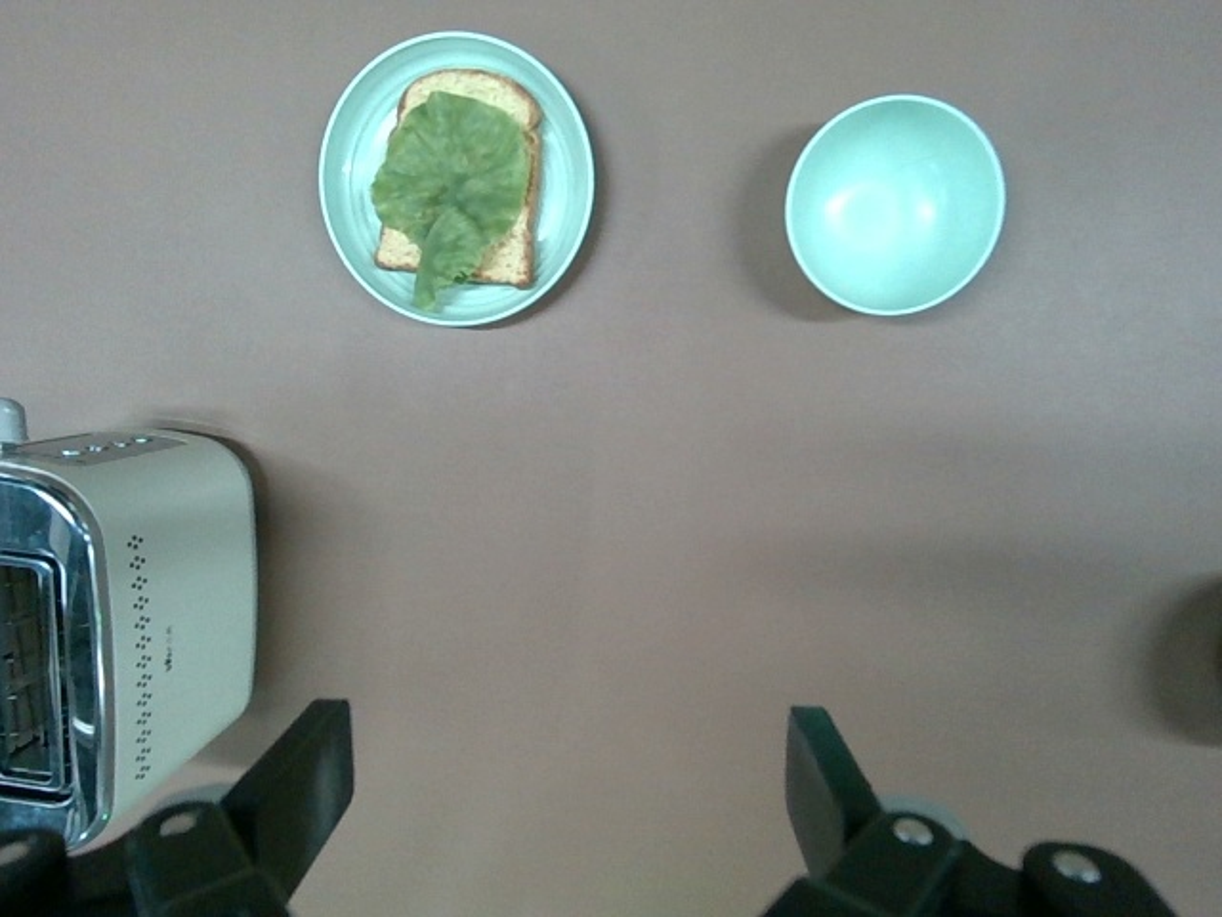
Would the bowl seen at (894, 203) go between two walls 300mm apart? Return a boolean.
true
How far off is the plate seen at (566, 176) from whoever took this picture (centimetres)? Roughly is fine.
approx. 53cm
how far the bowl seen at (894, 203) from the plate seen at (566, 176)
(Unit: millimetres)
approx. 229mm
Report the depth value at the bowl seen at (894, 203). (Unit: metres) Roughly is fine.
approx. 0.50m
